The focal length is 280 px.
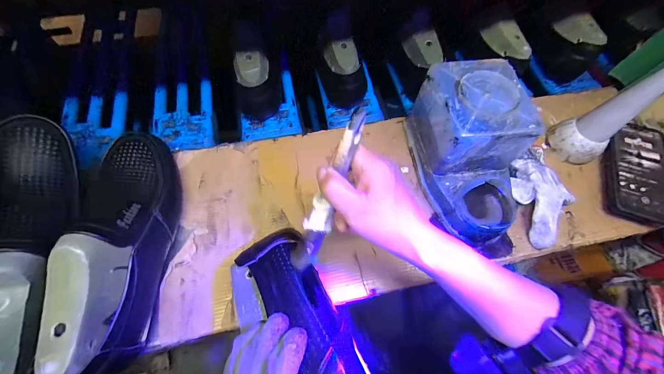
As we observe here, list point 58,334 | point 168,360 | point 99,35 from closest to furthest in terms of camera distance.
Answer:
point 58,334 → point 99,35 → point 168,360

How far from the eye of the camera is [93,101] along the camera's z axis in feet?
1.553

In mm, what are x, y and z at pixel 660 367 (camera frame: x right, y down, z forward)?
(223, 122, 190)

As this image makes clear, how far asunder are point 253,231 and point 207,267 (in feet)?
0.218

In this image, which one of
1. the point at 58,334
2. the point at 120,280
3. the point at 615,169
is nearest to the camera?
the point at 58,334

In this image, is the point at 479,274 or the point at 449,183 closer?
the point at 479,274

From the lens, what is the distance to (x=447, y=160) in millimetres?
320

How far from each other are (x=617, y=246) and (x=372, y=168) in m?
0.879

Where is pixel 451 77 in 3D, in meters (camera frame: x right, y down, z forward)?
(0.136, -0.124, 0.319)

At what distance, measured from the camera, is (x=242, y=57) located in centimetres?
39.6

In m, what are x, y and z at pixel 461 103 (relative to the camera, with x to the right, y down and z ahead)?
(0.139, -0.090, 0.302)

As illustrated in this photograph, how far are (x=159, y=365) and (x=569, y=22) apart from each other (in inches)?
49.31

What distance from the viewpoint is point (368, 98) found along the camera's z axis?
0.482 meters

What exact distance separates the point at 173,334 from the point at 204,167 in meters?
0.205

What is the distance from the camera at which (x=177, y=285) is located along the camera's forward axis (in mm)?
324

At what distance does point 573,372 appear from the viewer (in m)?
0.210

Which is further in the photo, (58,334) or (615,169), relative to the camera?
(615,169)

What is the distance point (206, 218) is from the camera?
0.360 metres

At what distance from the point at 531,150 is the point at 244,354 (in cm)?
43.2

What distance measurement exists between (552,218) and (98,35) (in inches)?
32.24

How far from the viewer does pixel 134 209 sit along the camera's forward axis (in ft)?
0.991

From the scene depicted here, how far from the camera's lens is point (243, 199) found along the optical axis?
376 millimetres

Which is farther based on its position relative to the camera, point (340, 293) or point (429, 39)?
point (429, 39)
